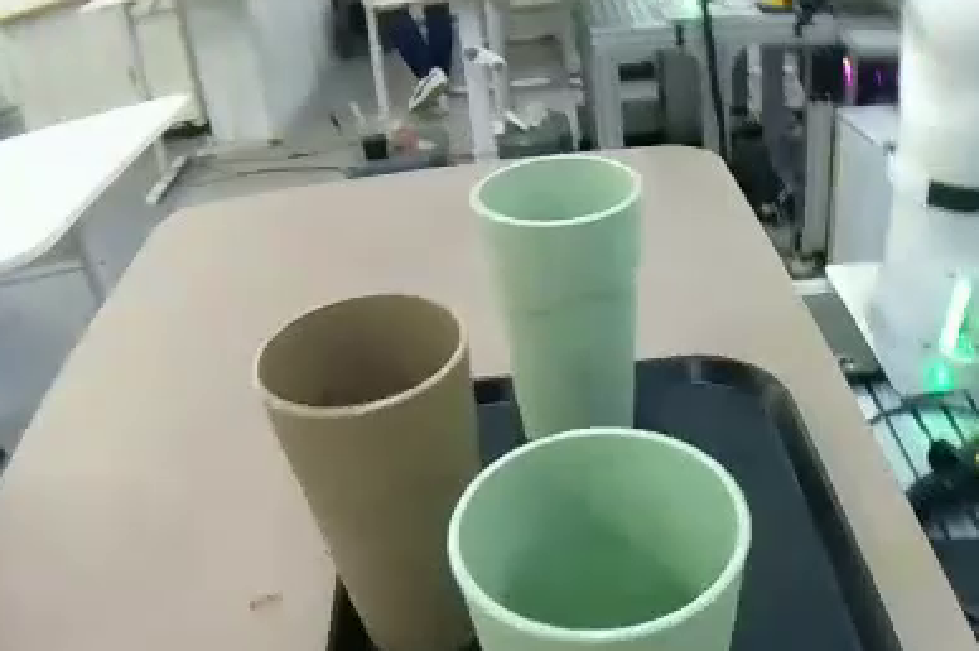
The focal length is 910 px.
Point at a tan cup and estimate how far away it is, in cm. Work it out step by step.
Pixel: (341, 372)
Endpoints: (309, 506), (477, 450)
Span in pixels = sqrt((477 - 309)^2 + (506 - 450)^2) = 177 px
Actual span: about 7.1 cm
Distance from the camera = focal length * actual span / span in pixels = 910 * 7.1 / 177 = 36.5 cm
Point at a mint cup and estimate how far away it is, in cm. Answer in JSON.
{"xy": [599, 541], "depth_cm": 32.0}
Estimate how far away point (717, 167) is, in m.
0.858
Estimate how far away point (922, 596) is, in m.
0.439
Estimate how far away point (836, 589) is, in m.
0.447
